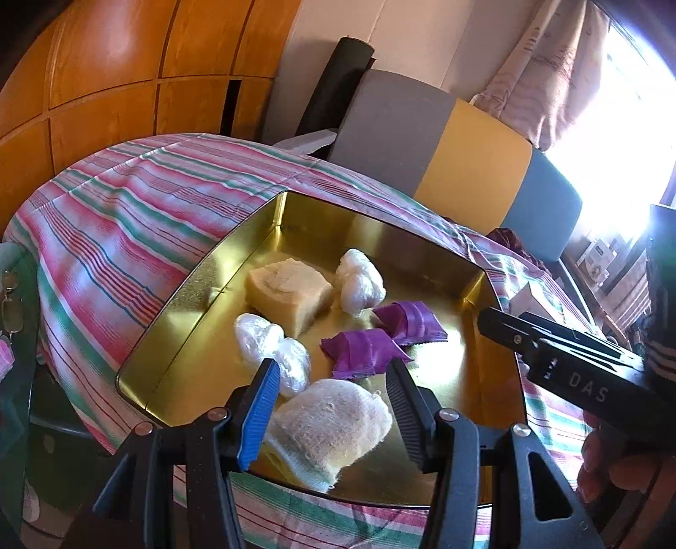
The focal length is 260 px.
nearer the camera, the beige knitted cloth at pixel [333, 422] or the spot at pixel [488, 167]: the beige knitted cloth at pixel [333, 422]
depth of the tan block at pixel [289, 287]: 8 inches
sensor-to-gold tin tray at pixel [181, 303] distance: 6 inches
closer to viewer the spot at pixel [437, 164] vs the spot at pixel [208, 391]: the spot at pixel [208, 391]
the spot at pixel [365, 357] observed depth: 7 inches
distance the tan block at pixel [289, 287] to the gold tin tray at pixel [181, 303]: 3 inches
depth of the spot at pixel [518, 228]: 33 inches
